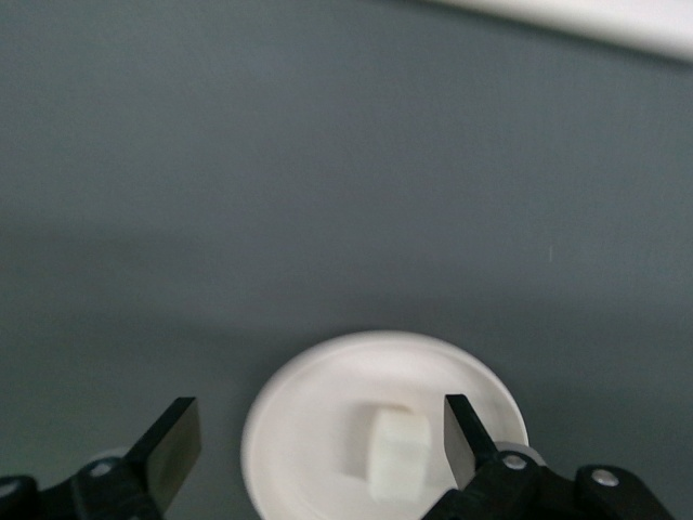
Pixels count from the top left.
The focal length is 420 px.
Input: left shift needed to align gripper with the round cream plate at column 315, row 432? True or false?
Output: True
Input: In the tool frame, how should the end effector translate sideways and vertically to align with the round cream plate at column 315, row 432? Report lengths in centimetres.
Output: Left by 1.5 centimetres; down by 7.2 centimetres
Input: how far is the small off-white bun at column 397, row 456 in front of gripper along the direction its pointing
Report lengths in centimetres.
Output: About 13.3 centimetres
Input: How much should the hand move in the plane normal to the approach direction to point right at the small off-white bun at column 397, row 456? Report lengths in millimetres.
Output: Right by 45 millimetres; down by 89 millimetres
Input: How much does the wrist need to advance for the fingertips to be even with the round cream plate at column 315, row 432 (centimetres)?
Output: About 13.5 centimetres
